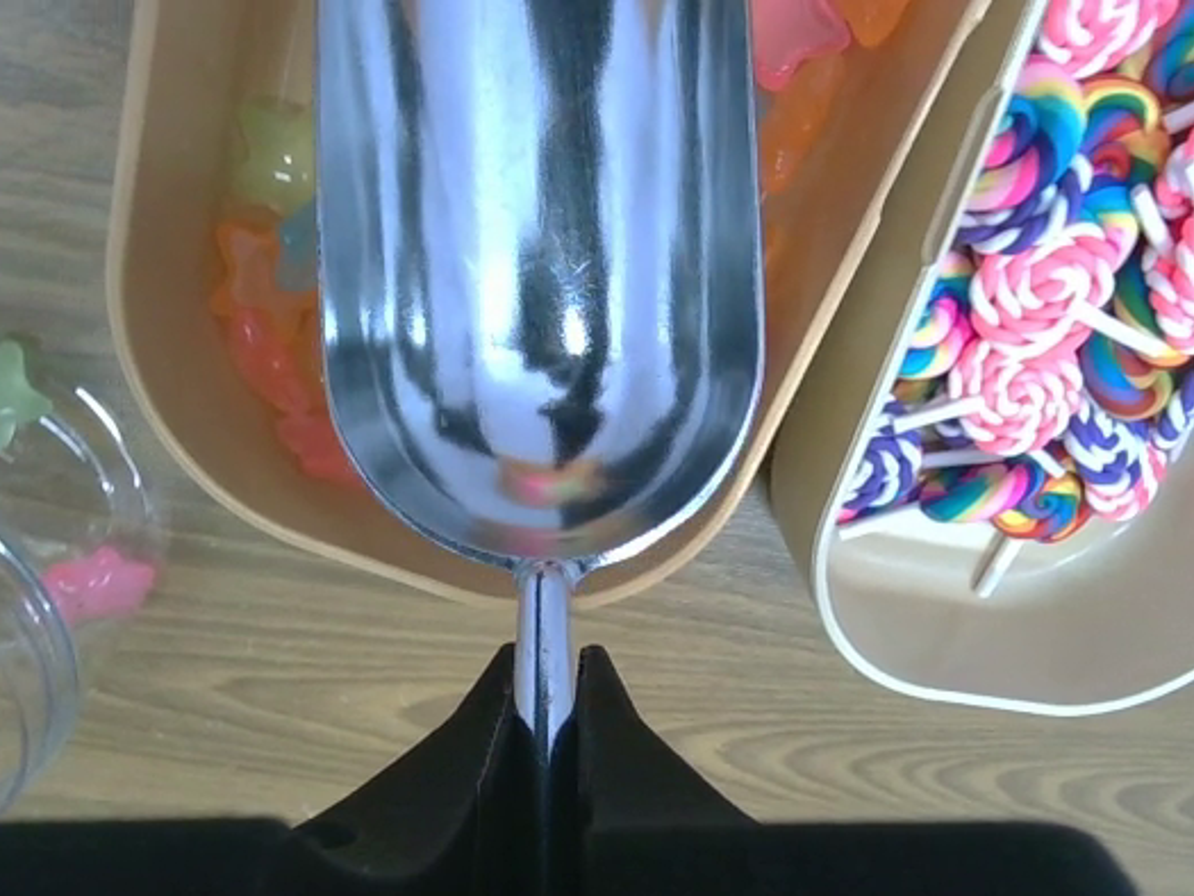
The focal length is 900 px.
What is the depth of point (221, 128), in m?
0.151
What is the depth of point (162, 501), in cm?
19.5
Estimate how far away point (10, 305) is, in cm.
17.1
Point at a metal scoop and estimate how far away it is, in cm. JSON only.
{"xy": [535, 164], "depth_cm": 9.6}
